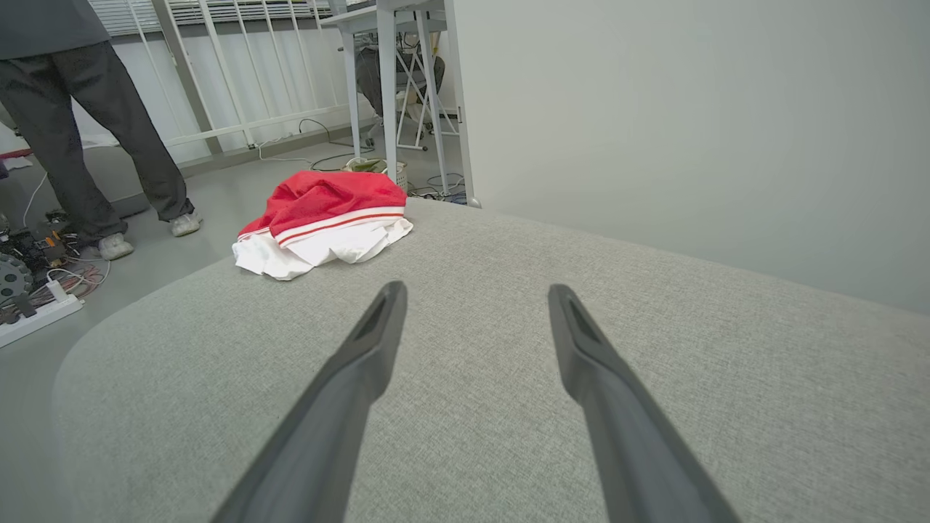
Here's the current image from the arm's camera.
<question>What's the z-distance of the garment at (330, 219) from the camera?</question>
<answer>Around 44.5cm</answer>
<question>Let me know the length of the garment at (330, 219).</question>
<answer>Around 22.0cm</answer>
